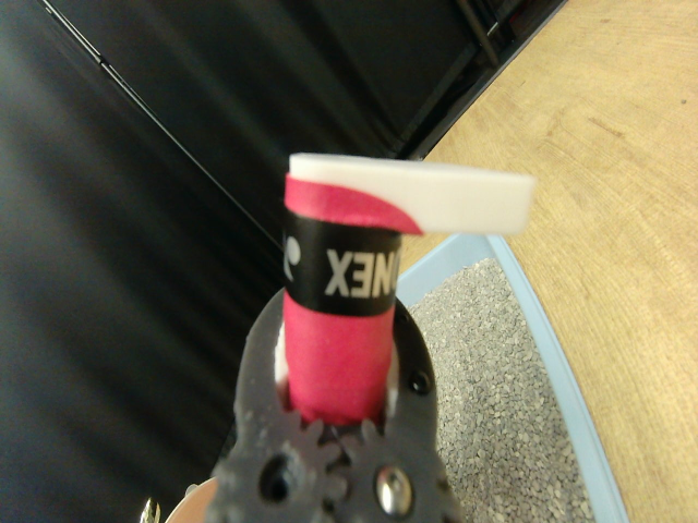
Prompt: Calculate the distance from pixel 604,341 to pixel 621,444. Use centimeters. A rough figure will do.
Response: Looks like 5 cm.

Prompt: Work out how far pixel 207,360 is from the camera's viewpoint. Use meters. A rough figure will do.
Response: Approximately 0.50 m.

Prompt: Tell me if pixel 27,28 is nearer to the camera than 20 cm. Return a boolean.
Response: false

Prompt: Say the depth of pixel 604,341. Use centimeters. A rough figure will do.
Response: Maybe 17 cm.

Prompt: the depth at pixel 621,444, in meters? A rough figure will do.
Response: Around 0.14 m.

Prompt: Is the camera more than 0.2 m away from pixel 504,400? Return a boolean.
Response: false

